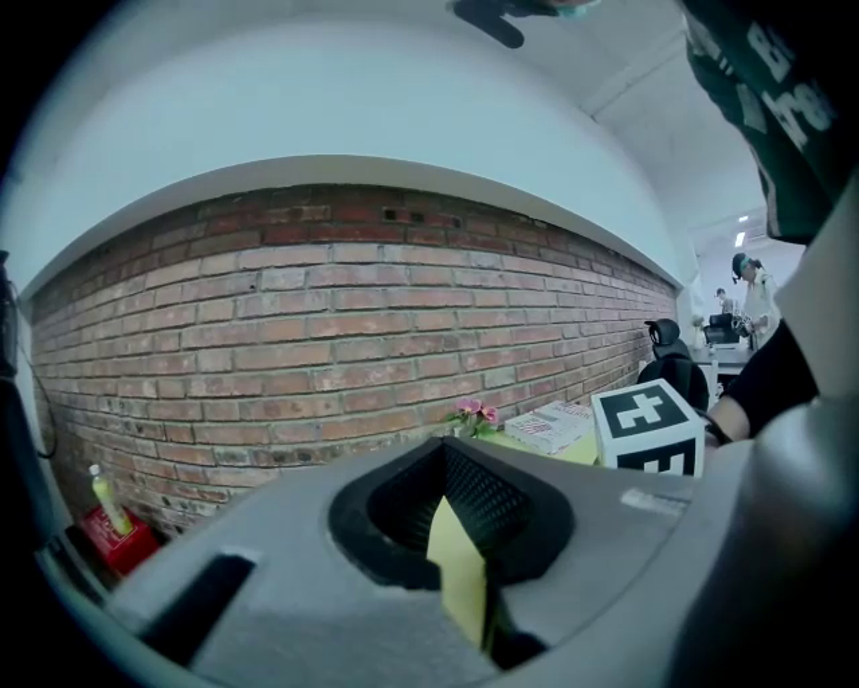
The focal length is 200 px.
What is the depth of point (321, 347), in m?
0.418
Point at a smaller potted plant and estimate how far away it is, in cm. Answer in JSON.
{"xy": [475, 419], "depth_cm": 40.1}
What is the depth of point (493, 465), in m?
0.073
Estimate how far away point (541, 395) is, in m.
0.620
